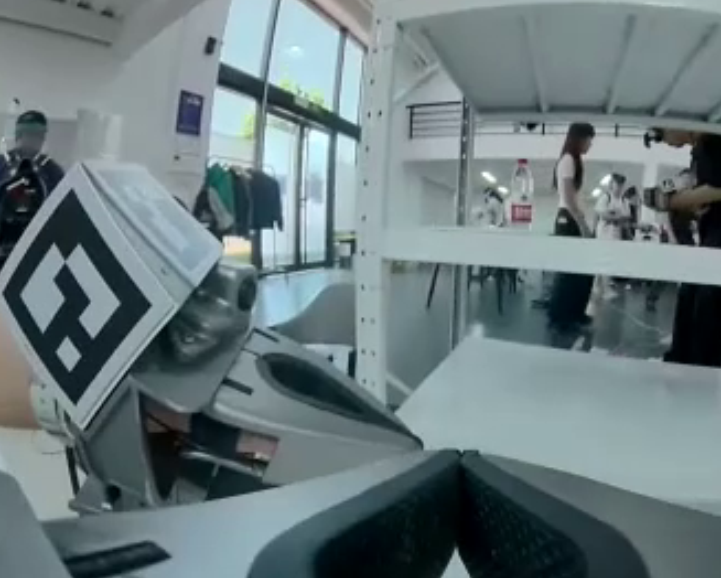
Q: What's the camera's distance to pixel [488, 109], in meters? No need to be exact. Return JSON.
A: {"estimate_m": 0.93}
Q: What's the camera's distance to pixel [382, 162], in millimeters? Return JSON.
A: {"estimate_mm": 546}
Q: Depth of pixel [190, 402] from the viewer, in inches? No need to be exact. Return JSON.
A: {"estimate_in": 5}
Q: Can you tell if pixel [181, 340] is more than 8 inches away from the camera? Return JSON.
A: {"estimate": false}
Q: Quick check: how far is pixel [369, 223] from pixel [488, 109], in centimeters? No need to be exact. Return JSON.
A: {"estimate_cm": 69}
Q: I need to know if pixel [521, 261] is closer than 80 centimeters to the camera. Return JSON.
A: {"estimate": true}
